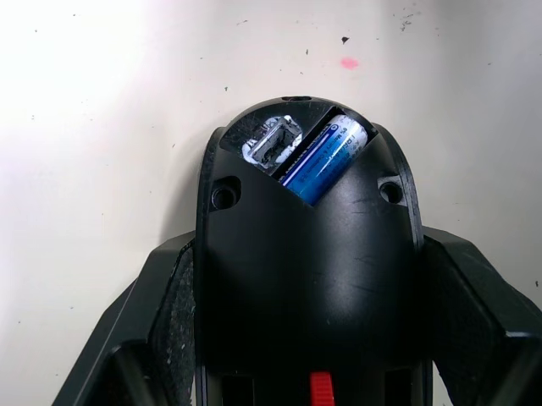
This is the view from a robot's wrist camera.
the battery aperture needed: 0.4 inches
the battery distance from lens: 3.3 inches
